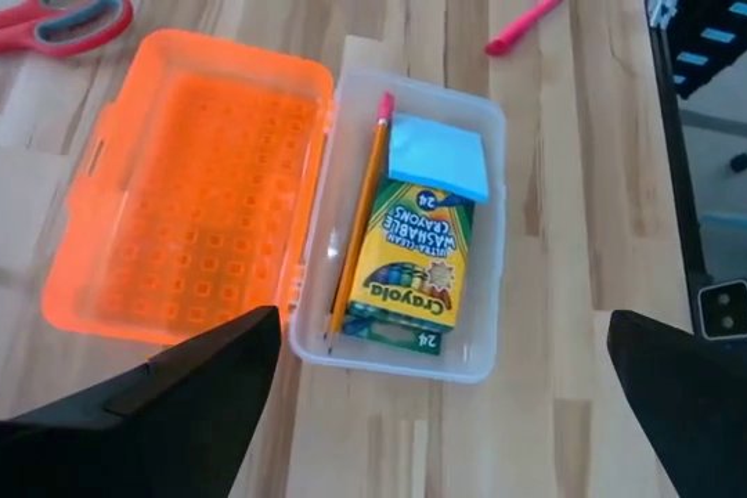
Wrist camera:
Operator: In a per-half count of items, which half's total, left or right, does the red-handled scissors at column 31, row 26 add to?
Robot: left
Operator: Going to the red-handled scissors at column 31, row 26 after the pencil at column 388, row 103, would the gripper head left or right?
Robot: left
